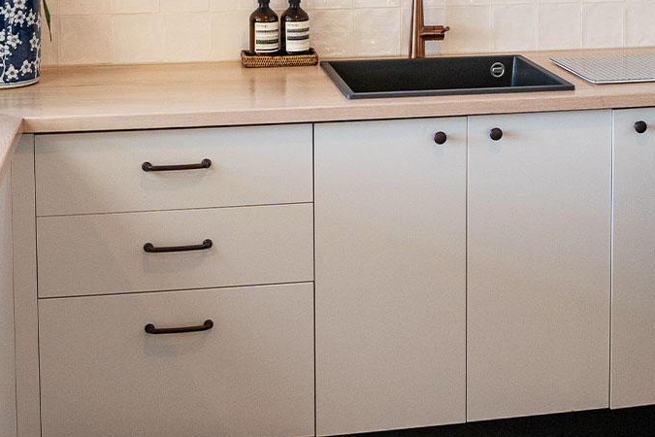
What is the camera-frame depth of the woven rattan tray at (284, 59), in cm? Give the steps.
Opposite edges: (241, 59), (319, 58)
Physical span across the view ≈ 18.5 cm
Apparent span = √((319 - 241)² + (59 - 58)²) = 78 px
Focal length ≈ 1290 px
Distance = focal length × physical span / apparent span = 1290 × 18.5 / 78 = 306.0 cm
